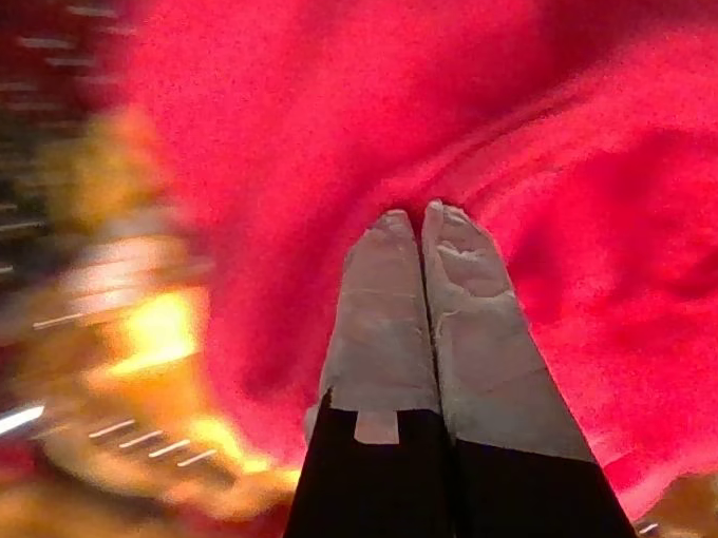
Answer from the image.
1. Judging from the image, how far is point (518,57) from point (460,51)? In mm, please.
12 mm
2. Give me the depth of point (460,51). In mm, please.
142 mm
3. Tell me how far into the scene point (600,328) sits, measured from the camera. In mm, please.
136 mm
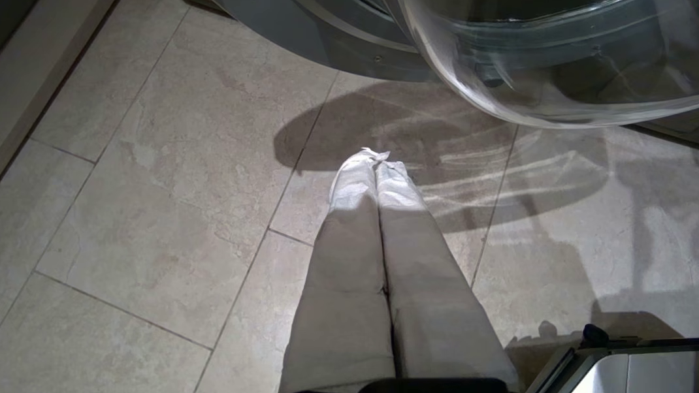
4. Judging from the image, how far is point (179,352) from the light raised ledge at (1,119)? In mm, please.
532 mm
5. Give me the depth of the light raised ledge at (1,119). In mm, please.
731 mm
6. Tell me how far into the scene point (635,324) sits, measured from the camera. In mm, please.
647 mm
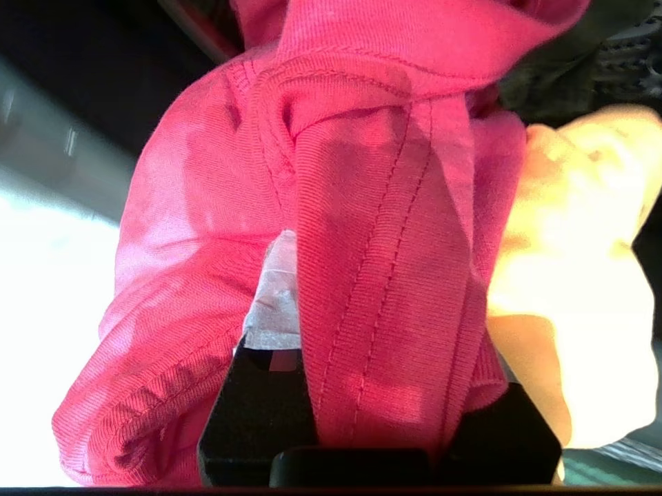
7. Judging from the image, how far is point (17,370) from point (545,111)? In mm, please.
772 mm
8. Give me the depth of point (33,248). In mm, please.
677 mm
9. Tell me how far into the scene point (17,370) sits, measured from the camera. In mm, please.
648 mm
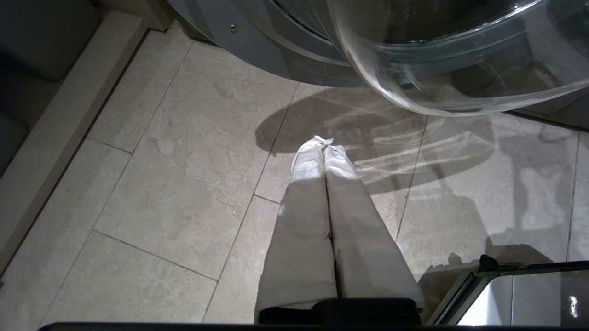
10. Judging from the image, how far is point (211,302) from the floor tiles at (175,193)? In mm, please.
265 mm
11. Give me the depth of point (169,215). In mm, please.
707 mm
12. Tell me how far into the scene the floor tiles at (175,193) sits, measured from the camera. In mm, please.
722 mm
